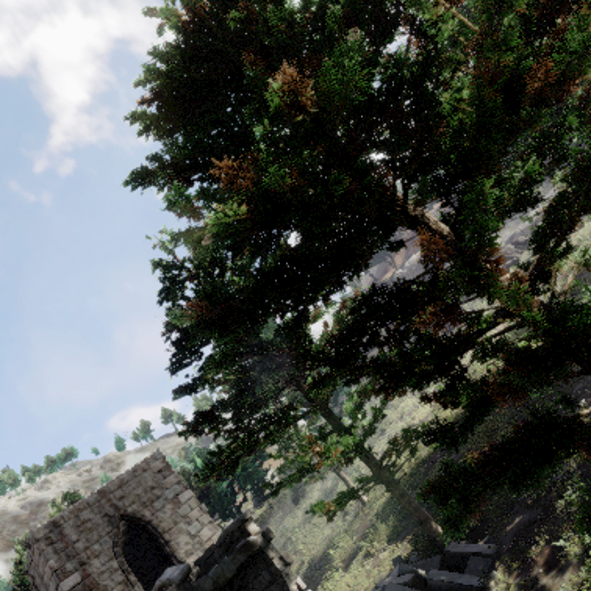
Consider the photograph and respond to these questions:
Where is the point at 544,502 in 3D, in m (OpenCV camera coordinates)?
(4.99, 4.27, 11.26)

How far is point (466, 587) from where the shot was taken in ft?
34.6

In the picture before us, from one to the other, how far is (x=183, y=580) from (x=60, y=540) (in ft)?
24.3

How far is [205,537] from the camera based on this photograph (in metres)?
19.8

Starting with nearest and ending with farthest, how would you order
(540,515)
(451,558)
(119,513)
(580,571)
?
(580,571) → (540,515) → (451,558) → (119,513)

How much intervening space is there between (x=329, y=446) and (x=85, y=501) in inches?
511

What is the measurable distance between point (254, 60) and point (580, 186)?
277cm

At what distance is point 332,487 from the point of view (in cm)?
3368

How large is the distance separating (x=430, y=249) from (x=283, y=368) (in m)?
2.57

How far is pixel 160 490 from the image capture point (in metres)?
20.3

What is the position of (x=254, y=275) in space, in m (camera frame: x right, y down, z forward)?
(-0.46, -0.20, 5.03)

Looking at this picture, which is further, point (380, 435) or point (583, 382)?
point (380, 435)

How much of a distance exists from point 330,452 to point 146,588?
17407 mm

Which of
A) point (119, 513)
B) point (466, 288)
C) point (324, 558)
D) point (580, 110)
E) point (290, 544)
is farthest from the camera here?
point (290, 544)

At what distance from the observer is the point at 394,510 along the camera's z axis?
1900cm

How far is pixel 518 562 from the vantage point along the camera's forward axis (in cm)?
1024

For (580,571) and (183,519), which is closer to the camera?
(580,571)

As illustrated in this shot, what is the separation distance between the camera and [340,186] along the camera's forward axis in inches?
153

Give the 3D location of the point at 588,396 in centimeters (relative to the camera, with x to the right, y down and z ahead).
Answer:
(714, 252, 1379)

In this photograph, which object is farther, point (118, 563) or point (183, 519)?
point (183, 519)

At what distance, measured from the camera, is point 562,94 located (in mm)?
4082

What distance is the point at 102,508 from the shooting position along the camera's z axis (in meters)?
18.8

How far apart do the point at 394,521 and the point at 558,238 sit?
15.3m
